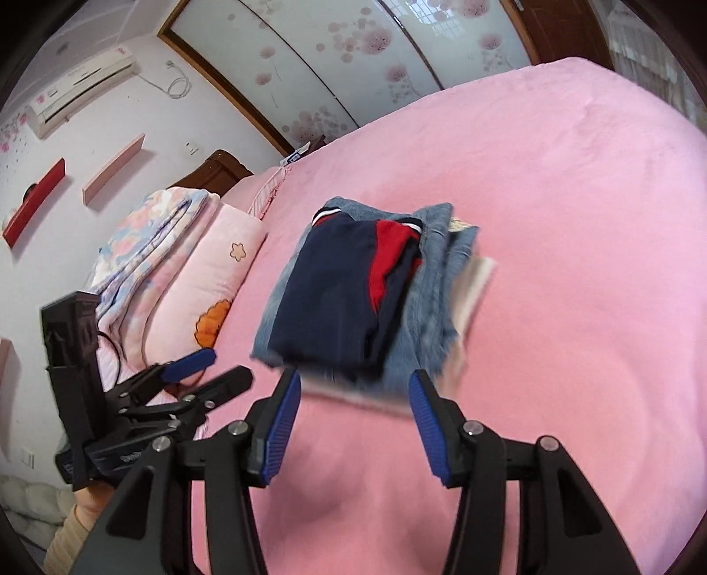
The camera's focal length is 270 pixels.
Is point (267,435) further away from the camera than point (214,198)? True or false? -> False.
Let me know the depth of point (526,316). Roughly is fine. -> 262 millimetres or so.
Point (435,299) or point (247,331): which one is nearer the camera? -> I'd say point (435,299).
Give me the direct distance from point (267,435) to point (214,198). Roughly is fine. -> Best guess: 927 millimetres.
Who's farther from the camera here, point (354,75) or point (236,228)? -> Point (354,75) lies farther out.
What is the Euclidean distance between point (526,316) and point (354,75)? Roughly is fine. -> Around 1909 millimetres.
